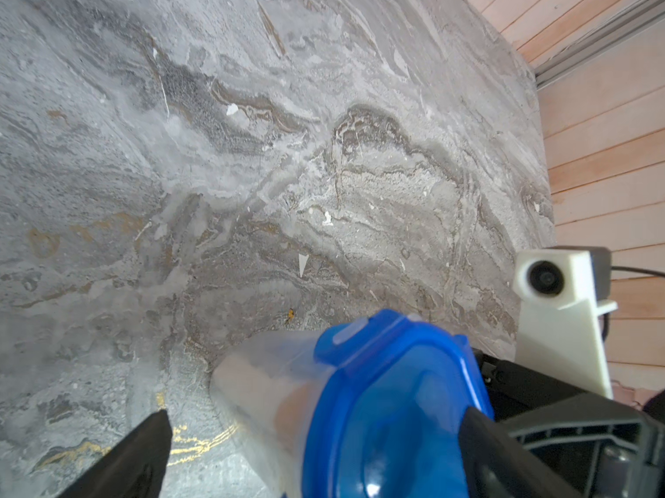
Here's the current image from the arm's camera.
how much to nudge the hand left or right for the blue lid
The lateral shift required before the jaws line up with the blue lid is 2.5 centimeters right.
